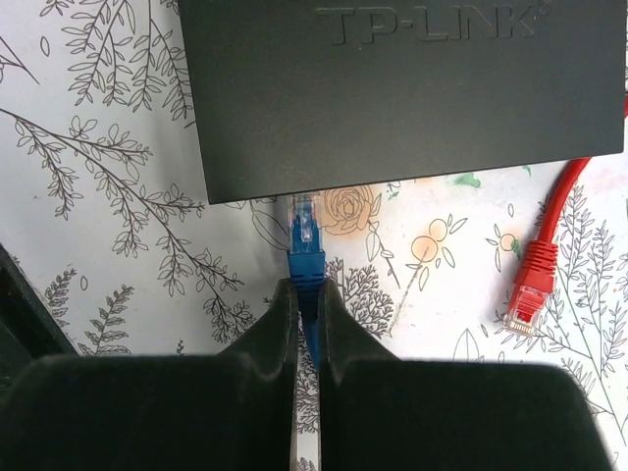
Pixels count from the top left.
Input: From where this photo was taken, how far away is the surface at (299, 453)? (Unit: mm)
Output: around 168 mm
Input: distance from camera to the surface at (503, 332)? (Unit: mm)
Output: around 183 mm
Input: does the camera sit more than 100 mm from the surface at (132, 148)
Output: yes
